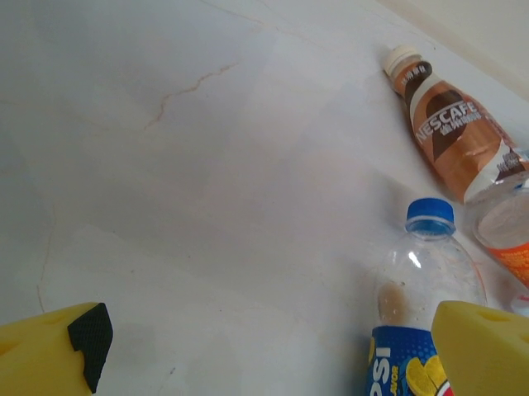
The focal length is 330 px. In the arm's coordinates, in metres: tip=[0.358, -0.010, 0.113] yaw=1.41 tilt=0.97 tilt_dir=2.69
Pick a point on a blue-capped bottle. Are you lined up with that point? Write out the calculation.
Blue-capped bottle: pixel (423, 281)
Where the gripper would land if lowered vertically: (200, 337)
Error right in the picture ~ 0.134 m
Error up in the picture ~ 0.033 m
Picture right, in the arm's axes = (cos(yaw), sin(yaw)) = (cos(1.41), sin(1.41)) = (0.160, 0.987)
Picture up, in the arm's axes = (-sin(yaw), cos(yaw)) = (-0.987, 0.160)
Move = error right * picture right + error up * picture up = 0.134 * (0.160, 0.987) + 0.033 * (-0.987, 0.160) = (-0.011, 0.138) m
Target = tip + move = (0.358, -0.010) + (-0.011, 0.138) = (0.347, 0.128) m
Length of the move = sqrt((-0.011)**2 + 0.138**2) = 0.138 m
Lined up (within 0.02 m)? 0.138 >= 0.02, so no
